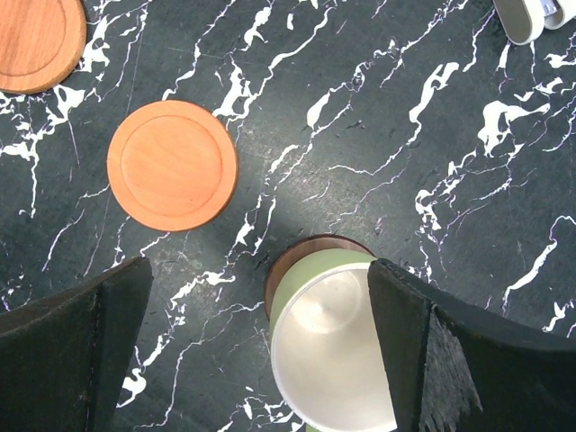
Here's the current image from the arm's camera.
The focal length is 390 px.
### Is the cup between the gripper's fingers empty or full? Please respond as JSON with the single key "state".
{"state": "empty"}

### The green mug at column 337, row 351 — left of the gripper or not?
No

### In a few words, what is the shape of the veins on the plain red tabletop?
The tabletop is black, with jagged white veins.

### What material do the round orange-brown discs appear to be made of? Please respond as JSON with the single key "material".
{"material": "wood"}

